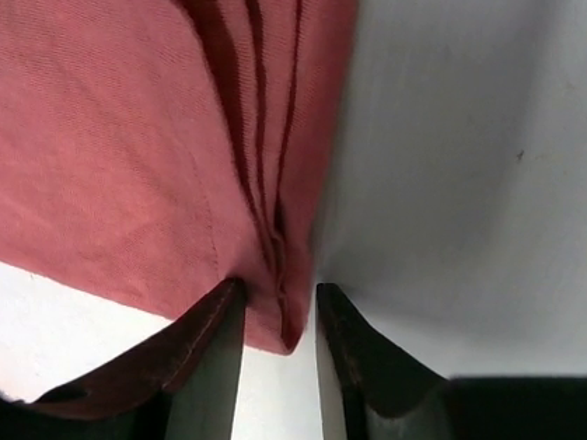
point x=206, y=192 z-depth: 5.3 in.
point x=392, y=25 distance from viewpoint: 3.8 in.
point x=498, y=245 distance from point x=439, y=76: 1.6 in.
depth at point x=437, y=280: 5.1 in.
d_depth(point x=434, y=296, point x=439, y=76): 1.3 in.
